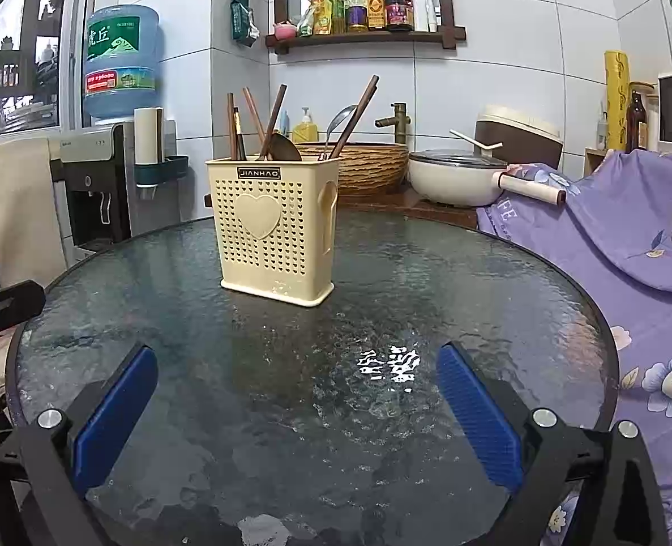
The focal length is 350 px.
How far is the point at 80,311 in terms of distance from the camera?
0.334 meters

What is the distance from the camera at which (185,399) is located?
238 mm

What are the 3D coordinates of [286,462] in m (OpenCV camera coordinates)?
(-0.028, 0.120, 0.196)

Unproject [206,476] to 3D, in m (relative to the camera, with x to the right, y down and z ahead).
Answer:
(-0.075, 0.127, 0.177)

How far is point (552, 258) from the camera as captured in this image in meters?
0.666

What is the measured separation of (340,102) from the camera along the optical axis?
1231mm

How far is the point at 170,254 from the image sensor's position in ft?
1.734

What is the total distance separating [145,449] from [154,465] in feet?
0.054

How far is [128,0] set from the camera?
868mm

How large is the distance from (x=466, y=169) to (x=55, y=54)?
56.40 inches

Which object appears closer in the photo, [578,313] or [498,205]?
[578,313]

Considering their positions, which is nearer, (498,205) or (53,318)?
(53,318)

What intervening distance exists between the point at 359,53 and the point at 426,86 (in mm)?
289

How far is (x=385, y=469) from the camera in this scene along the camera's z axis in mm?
192

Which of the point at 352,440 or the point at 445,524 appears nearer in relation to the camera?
the point at 445,524

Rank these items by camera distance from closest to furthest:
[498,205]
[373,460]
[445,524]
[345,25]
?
[445,524], [373,460], [498,205], [345,25]

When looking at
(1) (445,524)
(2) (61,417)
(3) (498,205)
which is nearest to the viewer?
(2) (61,417)

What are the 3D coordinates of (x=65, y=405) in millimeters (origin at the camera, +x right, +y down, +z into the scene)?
(-210, 114, 201)

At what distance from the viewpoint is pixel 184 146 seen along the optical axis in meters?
1.041

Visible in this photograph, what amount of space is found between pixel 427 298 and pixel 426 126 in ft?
3.238

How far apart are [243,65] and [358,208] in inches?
28.55

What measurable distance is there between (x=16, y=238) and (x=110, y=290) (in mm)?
821

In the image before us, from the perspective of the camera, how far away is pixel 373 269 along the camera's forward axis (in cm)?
48.5
